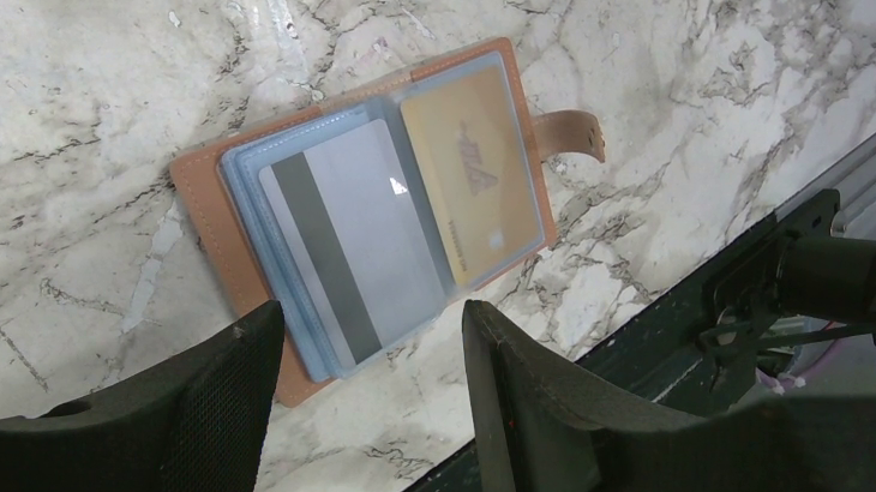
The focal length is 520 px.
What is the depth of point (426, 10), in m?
0.218
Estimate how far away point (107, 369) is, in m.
0.173
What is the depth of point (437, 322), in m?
0.244
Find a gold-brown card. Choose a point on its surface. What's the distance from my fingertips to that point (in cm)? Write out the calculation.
Where the fingertips would meet: pixel (373, 311), depth ~ 14.9 cm
Gold-brown card: pixel (459, 117), depth ~ 22.1 cm
Ahead = object depth - fingertip depth = 22.1 - 14.9 = 7.2 cm
Right of the fingertips ~ 3.3 cm
Down from the fingertips ~ -7.4 cm
Straight-line distance = sqrt(ahead**2 + right**2 + down**2) = sqrt(7.2**2 + 3.3**2 + (-7.4)**2) = 10.8 cm
